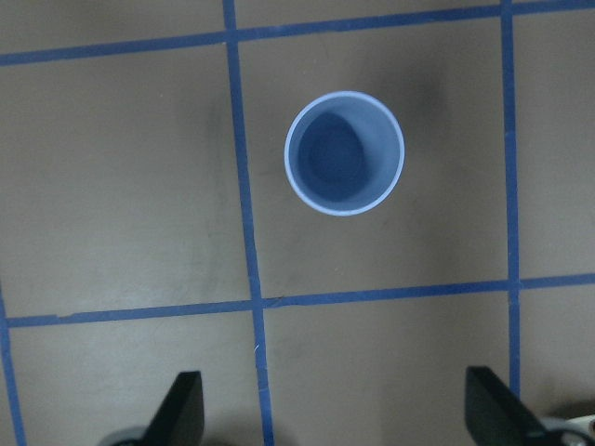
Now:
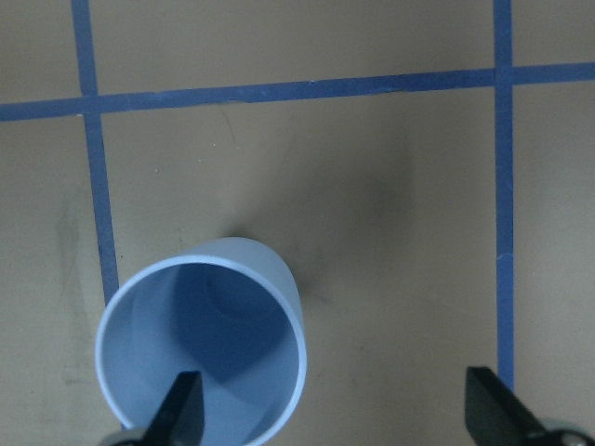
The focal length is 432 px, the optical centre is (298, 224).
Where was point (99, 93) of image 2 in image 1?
[237, 27]
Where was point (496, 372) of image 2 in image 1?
[506, 215]
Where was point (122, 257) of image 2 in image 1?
[250, 142]
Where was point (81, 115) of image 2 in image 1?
[225, 43]
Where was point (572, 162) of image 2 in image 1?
[553, 67]
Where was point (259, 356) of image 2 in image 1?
[352, 194]
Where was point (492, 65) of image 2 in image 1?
[498, 3]
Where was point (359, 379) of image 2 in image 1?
[412, 223]
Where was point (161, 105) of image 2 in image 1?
[279, 35]
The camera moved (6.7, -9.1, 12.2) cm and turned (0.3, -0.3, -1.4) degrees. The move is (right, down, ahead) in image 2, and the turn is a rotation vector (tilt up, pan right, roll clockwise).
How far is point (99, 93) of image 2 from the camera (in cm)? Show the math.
Same point in image 1: (237, 27)
Lens distortion: small
With the camera's turn undone = (237, 27) rotated by (-0.3, 0.3, 1.4) degrees = (244, 28)
Shift in x = 244 - 99 = 145 px
Pixels from centre = 244 - 298 = -54 px
Depth = (focal length * move right - pixels from centre * move ahead) / shift = (432 * 6.7 - (-54) * 12.2) / 145 = (2894.4 - (-658.8)) / 145 = 3553.2 / 145 = 24.5 cm
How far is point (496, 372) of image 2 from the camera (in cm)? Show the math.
Same point in image 1: (506, 215)
Lens distortion: small
With the camera's turn undone = (506, 215) rotated by (-0.3, 0.3, 1.4) degrees = (509, 222)
Shift in y = 222 - 372 = -150 px
Pixels from centre = 222 - 224 = -2 px
Depth = (focal length * move down - pixels from centre * move ahead) / shift = (432 * (-9.1) - (-2) * 12.2) / (-150) = (-3931.2 - (-24.4)) / (-150) = -3906.8 / (-150) = 26.0 cm
